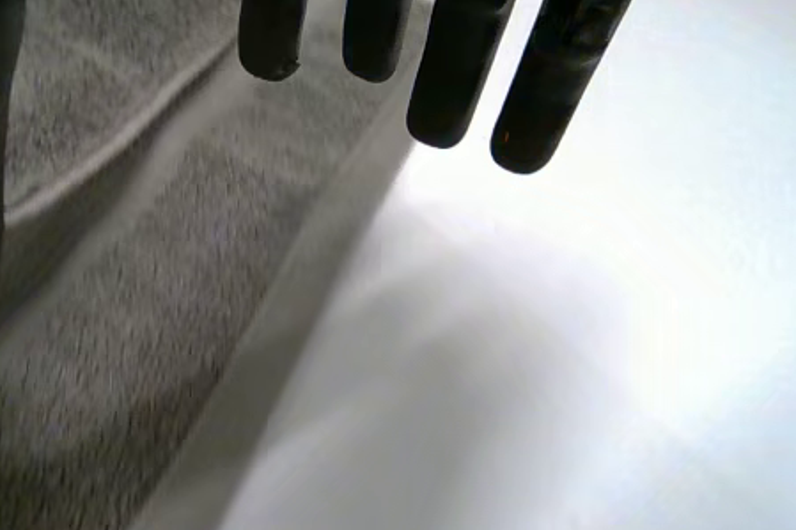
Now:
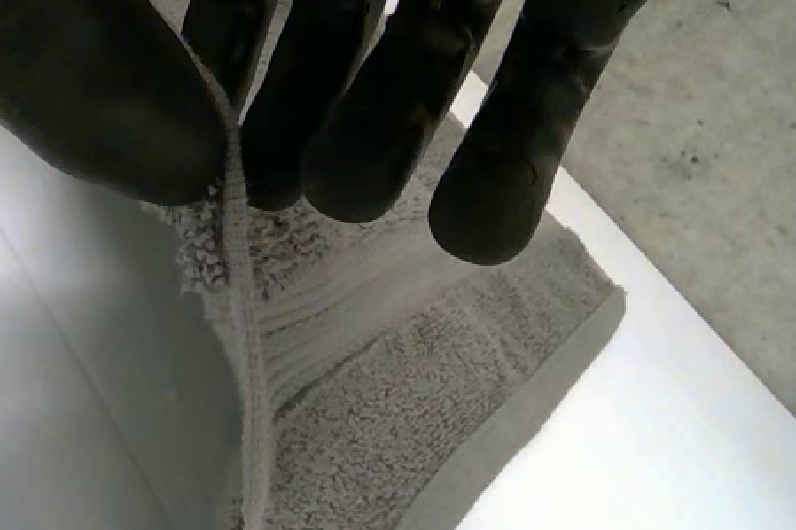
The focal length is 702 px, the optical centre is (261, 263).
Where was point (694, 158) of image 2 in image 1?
out of view
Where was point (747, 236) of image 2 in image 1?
out of view
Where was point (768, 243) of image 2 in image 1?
out of view
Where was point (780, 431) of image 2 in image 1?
out of view
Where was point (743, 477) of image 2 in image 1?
out of view
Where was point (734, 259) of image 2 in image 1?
out of view
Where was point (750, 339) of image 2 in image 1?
out of view
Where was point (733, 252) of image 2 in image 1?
out of view
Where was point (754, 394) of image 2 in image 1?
out of view
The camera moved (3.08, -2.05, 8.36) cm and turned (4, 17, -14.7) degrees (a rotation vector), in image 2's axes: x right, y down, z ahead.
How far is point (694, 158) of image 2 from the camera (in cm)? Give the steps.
Same point in image 1: out of view, so can't triangulate
Depth: about 55.9 cm
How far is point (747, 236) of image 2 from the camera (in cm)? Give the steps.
Same point in image 1: out of view, so can't triangulate
Depth: about 54.4 cm
